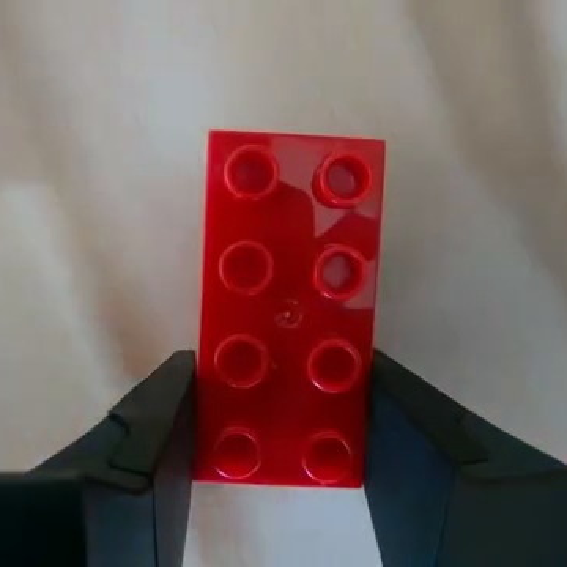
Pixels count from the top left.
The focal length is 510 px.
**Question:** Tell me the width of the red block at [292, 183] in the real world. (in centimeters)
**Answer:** 3.0 centimetres wide.

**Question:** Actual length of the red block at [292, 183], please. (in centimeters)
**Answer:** It's 6.2 centimetres long.

